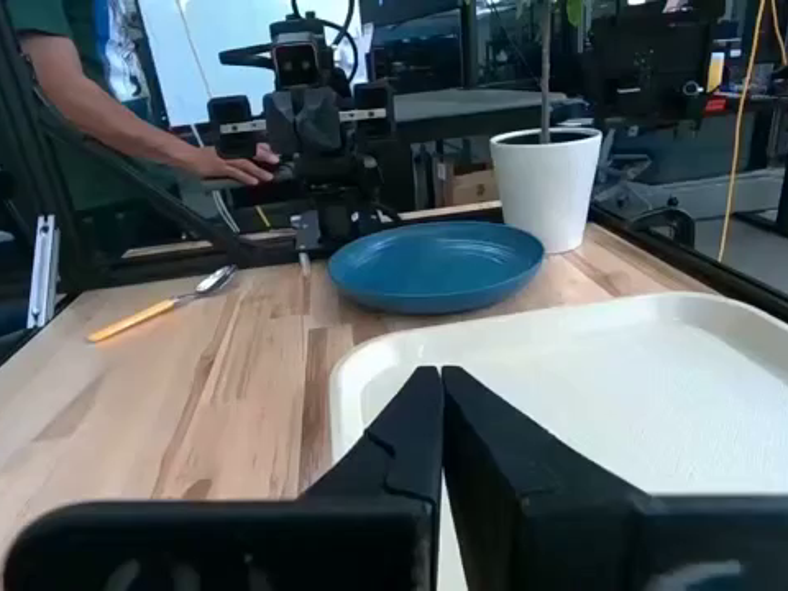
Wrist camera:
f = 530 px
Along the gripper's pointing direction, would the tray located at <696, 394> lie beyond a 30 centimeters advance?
No
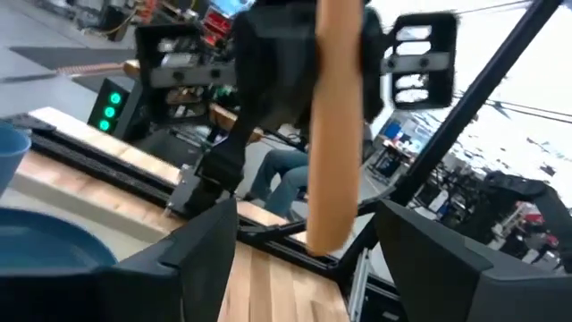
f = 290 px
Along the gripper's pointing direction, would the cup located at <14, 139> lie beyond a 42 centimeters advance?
No
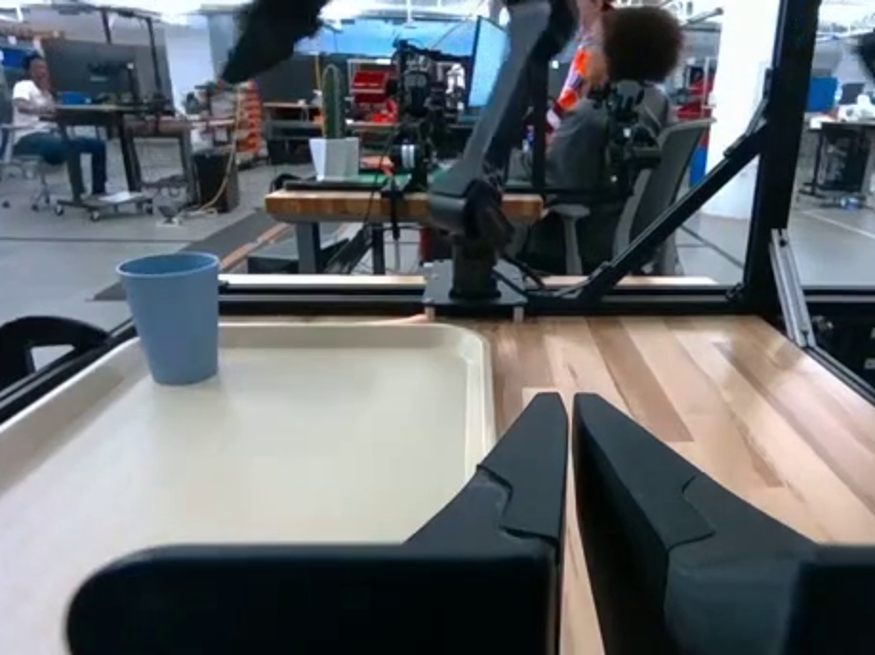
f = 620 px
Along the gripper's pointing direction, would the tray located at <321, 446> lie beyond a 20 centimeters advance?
Yes
